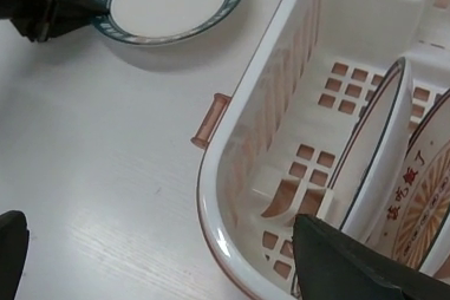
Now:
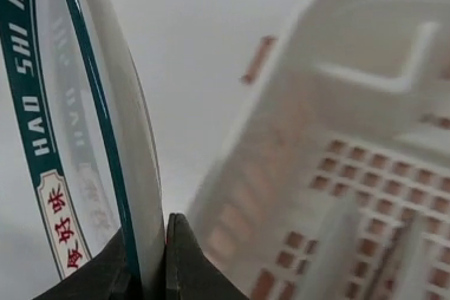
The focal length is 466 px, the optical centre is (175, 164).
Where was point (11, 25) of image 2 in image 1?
moved
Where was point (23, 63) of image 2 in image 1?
moved
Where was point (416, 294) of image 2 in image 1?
hidden
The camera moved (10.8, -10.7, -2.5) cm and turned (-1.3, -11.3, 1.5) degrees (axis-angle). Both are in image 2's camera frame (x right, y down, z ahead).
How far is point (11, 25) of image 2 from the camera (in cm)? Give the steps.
In image 1: it moved, so can't triangulate
Depth ~ 18.1 cm
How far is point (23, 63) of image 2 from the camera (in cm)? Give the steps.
In image 1: it moved, so can't triangulate
Depth ~ 18.9 cm
